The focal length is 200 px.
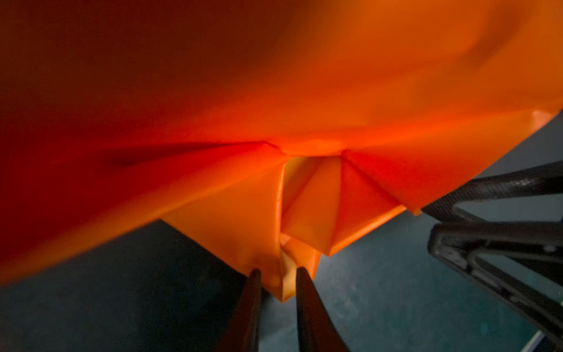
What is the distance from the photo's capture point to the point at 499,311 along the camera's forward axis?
179 millimetres

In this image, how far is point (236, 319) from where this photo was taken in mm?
68

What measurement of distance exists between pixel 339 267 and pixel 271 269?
0.173ft

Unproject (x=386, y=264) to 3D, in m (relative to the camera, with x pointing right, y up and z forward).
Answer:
(0.072, -0.059, 0.131)

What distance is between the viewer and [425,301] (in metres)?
0.144

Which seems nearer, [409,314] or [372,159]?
[372,159]

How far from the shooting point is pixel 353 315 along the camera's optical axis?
121 millimetres

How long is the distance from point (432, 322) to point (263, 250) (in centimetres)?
15.6

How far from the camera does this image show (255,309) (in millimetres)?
77

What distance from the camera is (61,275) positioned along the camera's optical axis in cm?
7.3

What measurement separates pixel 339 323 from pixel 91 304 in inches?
4.80

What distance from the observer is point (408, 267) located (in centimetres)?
13.8

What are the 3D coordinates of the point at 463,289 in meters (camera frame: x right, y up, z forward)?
(0.151, -0.091, 0.160)

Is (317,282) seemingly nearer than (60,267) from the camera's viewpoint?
No

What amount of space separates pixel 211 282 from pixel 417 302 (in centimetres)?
14.5

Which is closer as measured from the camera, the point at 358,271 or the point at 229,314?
the point at 229,314

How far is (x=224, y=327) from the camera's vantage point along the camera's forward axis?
0.308 feet
